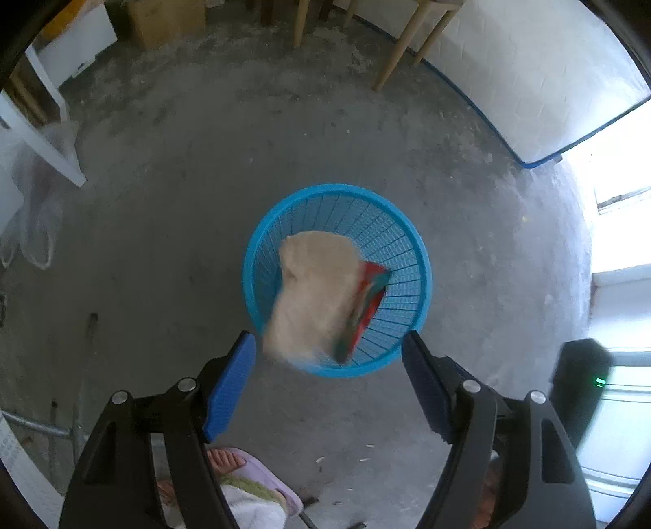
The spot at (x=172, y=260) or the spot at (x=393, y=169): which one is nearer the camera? The spot at (x=172, y=260).
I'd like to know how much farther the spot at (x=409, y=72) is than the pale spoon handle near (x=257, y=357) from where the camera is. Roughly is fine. No pale spoon handle in view, so I can't say.
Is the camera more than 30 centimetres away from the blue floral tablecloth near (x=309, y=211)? I don't see the blue floral tablecloth anywhere in the frame.
